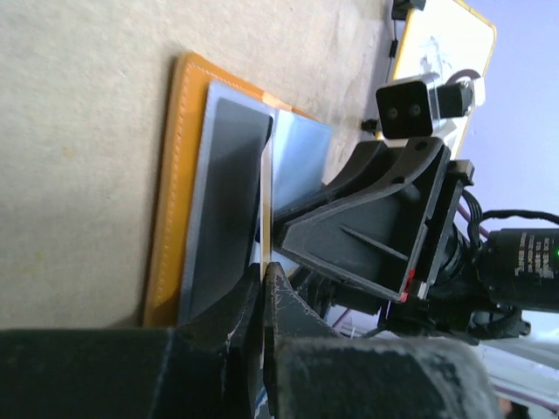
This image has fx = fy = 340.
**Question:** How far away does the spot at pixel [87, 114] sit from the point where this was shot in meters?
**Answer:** 0.079 metres.

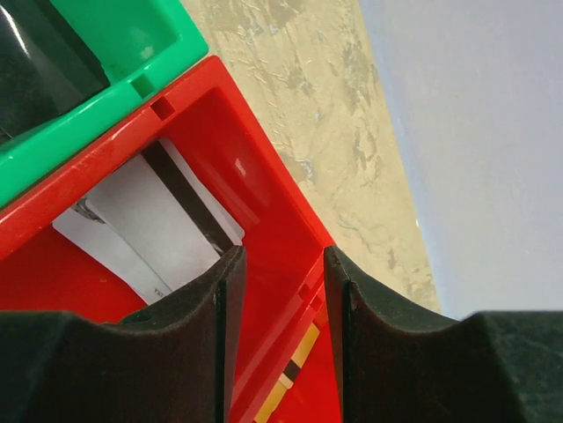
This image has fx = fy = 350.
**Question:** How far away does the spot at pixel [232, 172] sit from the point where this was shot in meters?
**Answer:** 0.187 metres.

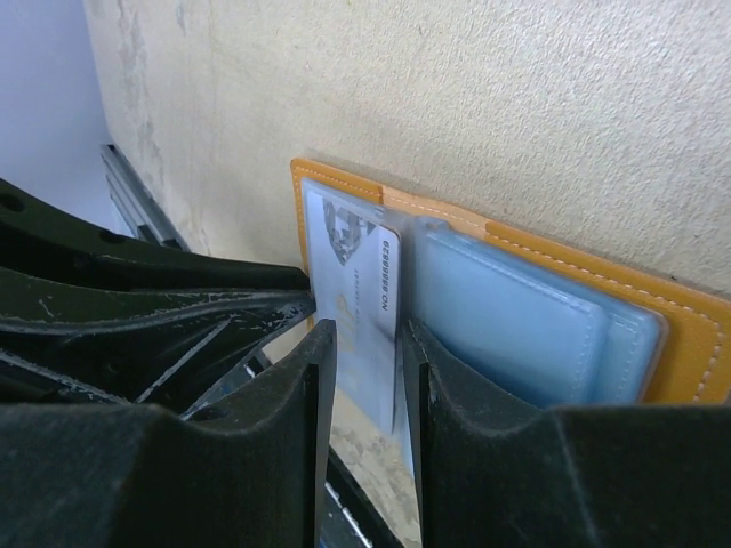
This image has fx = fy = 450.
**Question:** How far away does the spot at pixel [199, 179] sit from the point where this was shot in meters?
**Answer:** 0.314 metres.

